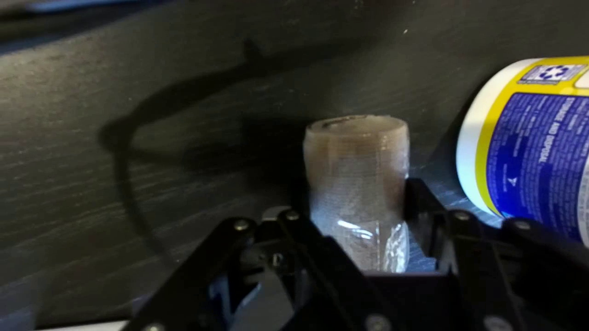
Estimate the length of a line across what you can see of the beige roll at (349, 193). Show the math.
True size ≈ 4.4 cm
Edges: (310, 193), (403, 193)
Size in the image = 403 − 310 = 93 px
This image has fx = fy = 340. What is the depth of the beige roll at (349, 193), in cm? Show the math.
Distance from the camera = focal length × true size ÷ size in the image = 340 × 4.4 ÷ 93 = 16.1 cm
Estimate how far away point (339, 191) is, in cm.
15.3
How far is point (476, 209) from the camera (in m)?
0.241
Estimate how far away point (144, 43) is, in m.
0.145
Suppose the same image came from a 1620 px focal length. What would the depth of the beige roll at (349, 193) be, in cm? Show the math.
Distance from the camera = focal length × true size ÷ size in the image = 1620 × 4.4 ÷ 93 = 76.6 cm
